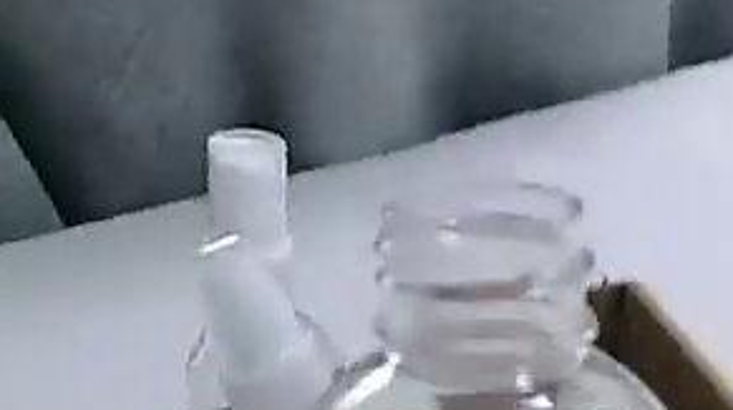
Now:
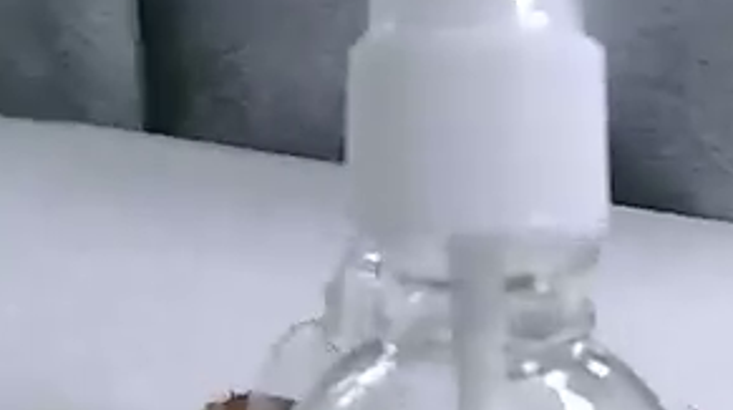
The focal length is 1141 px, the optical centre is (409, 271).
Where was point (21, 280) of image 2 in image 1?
out of view
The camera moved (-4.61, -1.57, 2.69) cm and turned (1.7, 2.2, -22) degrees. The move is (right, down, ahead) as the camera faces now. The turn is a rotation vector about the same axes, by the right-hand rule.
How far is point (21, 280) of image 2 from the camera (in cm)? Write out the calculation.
Match in image 1: out of view, so can't triangulate
Estimated depth: about 35.9 cm
